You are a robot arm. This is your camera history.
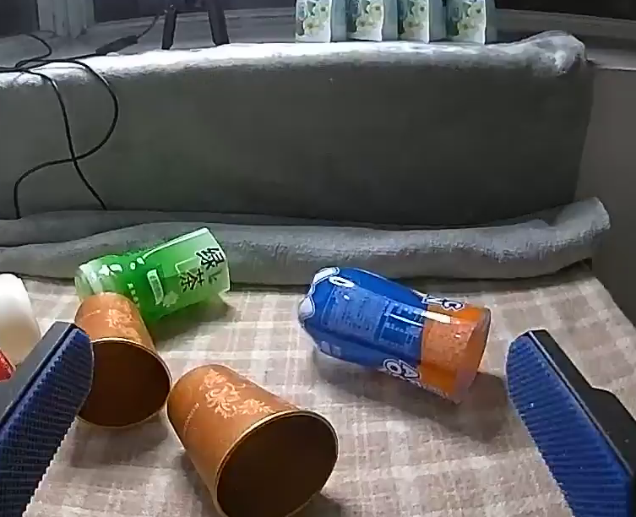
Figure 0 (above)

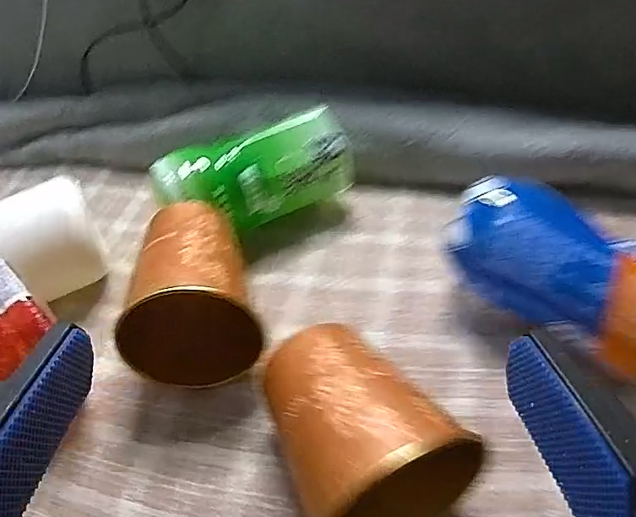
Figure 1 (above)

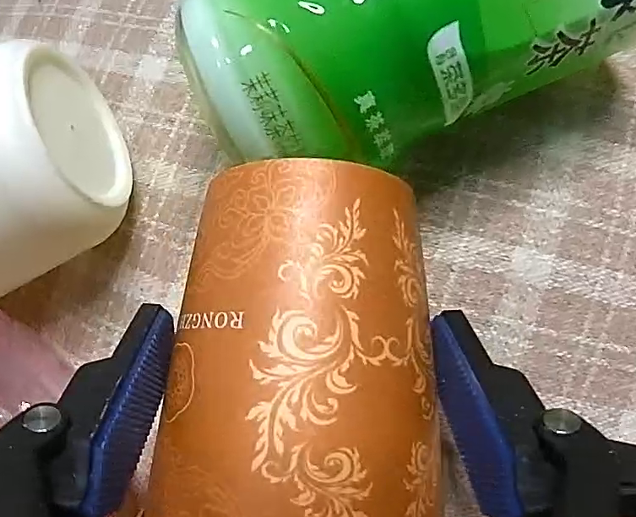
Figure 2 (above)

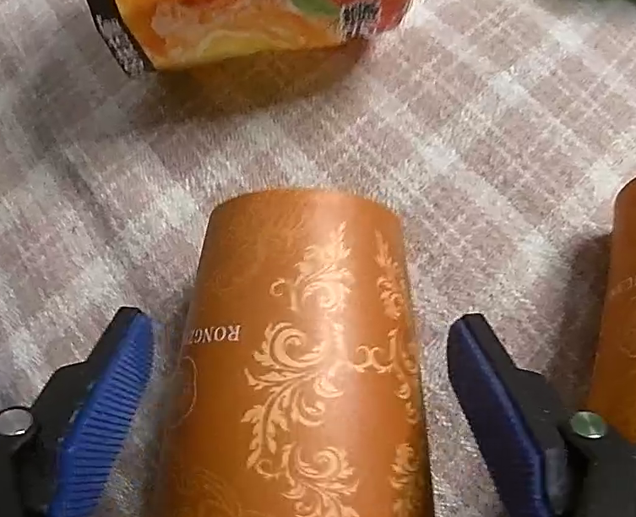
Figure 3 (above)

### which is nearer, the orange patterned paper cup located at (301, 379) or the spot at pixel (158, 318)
the orange patterned paper cup located at (301, 379)

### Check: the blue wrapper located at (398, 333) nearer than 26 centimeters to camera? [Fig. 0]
nope

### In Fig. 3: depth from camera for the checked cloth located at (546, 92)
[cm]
17.7 centimeters

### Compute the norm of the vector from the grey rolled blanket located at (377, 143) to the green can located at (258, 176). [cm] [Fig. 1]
9.1 centimeters

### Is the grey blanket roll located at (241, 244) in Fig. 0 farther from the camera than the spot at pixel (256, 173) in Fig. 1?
yep

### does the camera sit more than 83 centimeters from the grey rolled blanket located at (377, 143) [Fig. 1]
nope

